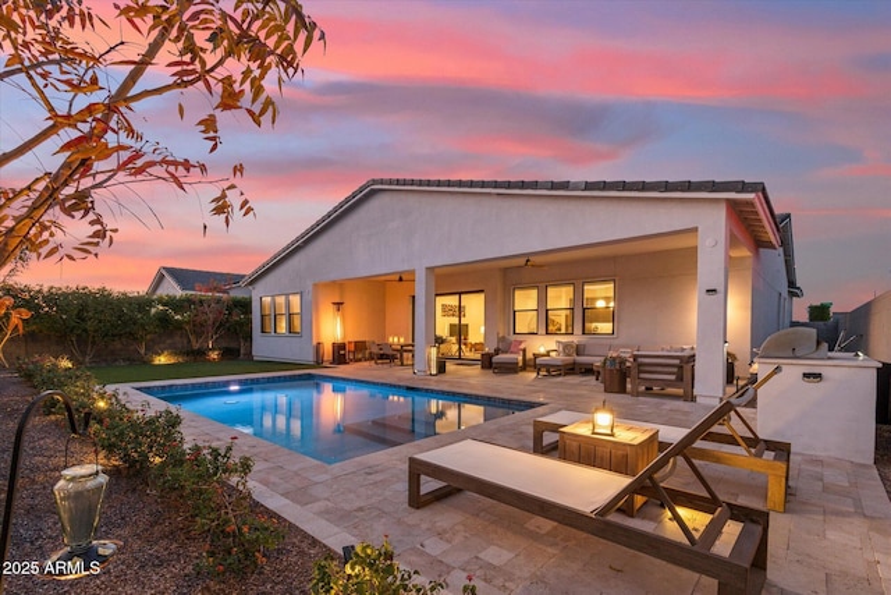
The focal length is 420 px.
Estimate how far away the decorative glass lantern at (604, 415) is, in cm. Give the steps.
Edge pixels: (603, 399), (603, 435)
True span ≈ 34.7 cm
Span in the image = 435 − 399 = 36 px
Depth = focal length × true span / span in the image = 420 × 34.7 / 36 = 404.8 cm
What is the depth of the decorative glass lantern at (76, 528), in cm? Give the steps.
Edge pixels: (91, 463), (78, 578)
True span ≈ 37.2 cm
Span in the image = √((91 − 78)² + (578 − 463)²) = 116 px
Depth = focal length × true span / span in the image = 420 × 37.2 / 116 = 134.7 cm
